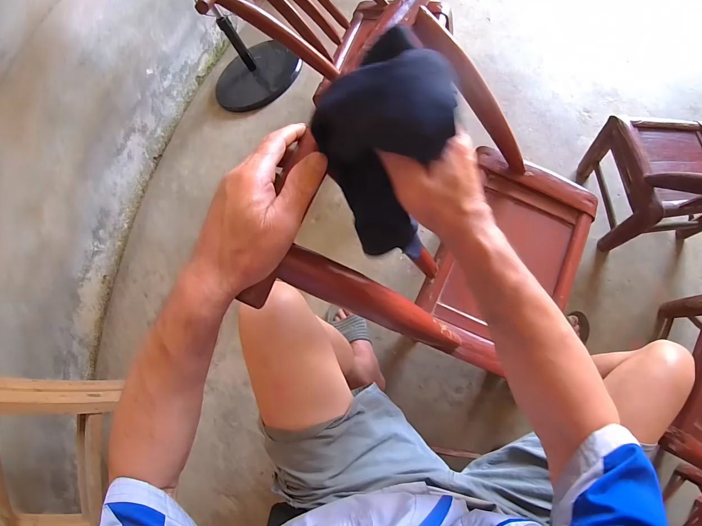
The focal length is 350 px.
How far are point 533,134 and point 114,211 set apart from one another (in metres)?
1.422

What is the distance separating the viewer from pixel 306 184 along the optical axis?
9.65 inches

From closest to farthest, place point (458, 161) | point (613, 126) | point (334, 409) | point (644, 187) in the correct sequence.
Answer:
point (458, 161), point (334, 409), point (644, 187), point (613, 126)

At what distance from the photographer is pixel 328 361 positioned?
46.8cm

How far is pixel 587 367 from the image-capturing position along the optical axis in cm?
22.4

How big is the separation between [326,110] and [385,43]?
71mm

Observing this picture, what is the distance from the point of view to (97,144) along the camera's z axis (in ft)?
2.817

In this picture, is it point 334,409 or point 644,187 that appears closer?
point 334,409

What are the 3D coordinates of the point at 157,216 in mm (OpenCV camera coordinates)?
(-709, -174, 1114)

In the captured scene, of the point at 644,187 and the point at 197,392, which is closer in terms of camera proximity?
the point at 197,392

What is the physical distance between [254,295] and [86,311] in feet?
3.760

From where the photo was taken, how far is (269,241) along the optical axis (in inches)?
9.26

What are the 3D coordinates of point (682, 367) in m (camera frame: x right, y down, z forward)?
(0.417, 0.130, 0.271)

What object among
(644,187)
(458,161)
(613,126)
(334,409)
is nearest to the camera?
(458,161)

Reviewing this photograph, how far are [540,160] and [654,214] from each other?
1.373ft

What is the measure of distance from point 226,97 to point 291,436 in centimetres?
117.2

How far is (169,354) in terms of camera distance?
22.5 cm

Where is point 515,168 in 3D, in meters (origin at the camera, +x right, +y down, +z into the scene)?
(0.275, -0.166, 0.528)

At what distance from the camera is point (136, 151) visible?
40.78 inches

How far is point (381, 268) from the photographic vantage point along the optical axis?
904mm

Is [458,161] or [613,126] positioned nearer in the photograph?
[458,161]

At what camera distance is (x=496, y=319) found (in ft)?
0.859

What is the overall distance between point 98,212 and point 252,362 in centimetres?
99.3
